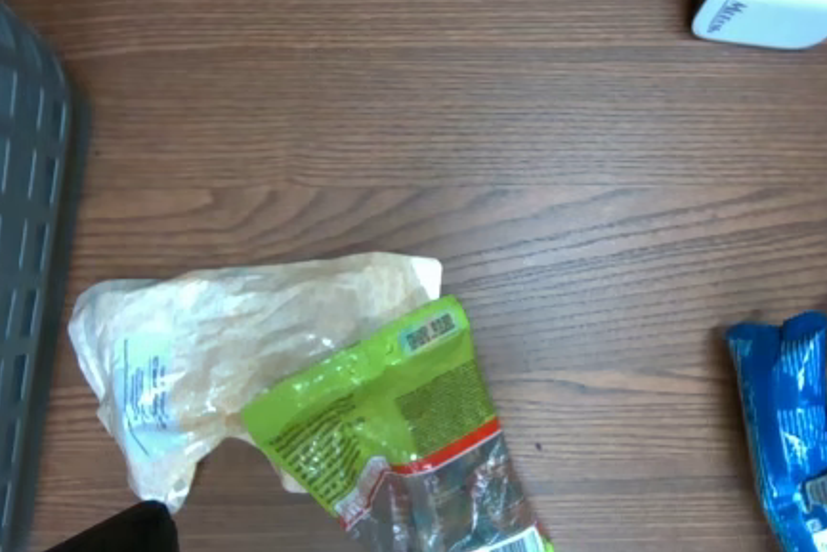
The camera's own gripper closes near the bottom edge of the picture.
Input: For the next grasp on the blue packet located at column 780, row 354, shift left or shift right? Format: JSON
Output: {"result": "right"}
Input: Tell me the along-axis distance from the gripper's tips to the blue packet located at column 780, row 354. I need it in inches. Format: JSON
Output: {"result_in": 9.6}
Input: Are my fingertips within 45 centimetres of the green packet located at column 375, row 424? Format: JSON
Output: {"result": true}
